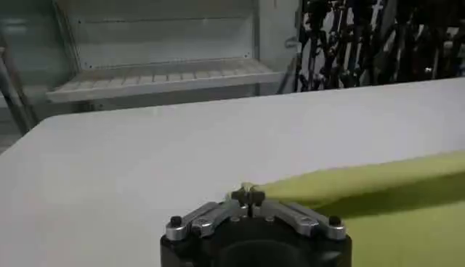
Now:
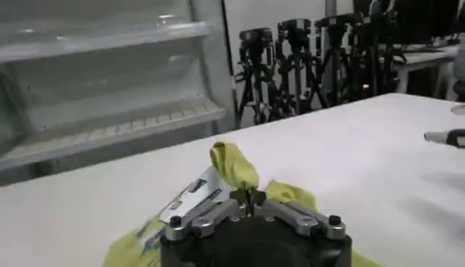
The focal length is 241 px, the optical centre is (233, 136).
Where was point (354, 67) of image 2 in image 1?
[416, 48]
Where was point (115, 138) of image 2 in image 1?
[167, 86]
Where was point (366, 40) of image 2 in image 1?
[438, 19]
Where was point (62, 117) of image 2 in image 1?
[108, 59]
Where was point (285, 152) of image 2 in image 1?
[388, 116]
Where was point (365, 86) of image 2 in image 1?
[427, 69]
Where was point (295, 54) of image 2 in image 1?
[356, 24]
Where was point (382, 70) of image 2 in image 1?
[447, 54]
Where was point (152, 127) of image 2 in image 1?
[205, 80]
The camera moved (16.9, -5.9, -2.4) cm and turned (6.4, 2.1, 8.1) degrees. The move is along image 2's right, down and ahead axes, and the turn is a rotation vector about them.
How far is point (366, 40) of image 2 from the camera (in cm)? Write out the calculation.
In image 1: (438, 19)
Lens distortion: small
Corrected for the turn = (438, 19) rotated by (-6.4, -2.1, -8.1) degrees = (398, 29)
Parallax in x = 398 - 366 = 32 px
Pixels from centre = 398 - 233 = 165 px
Depth = (focal length * move right - pixels from centre * move ahead) / parallax = (241 * 16.9 - 165 * (-2.4)) / 32 = (4072.9 - (-396)) / 32 = 4468.9 / 32 = 139.7 cm
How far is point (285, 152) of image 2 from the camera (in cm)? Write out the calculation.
In image 1: (388, 116)
Lens distortion: small
Corrected for the turn = (388, 116) rotated by (-6.4, -2.1, -8.1) degrees = (372, 123)
Parallax in x = 372 - 285 = 87 px
Pixels from centre = 372 - 233 = 139 px
Depth = (focal length * move right - pixels from centre * move ahead) / parallax = (241 * 16.9 - 139 * (-2.4)) / 87 = (4072.9 - (-333.6)) / 87 = 4406.5 / 87 = 50.6 cm
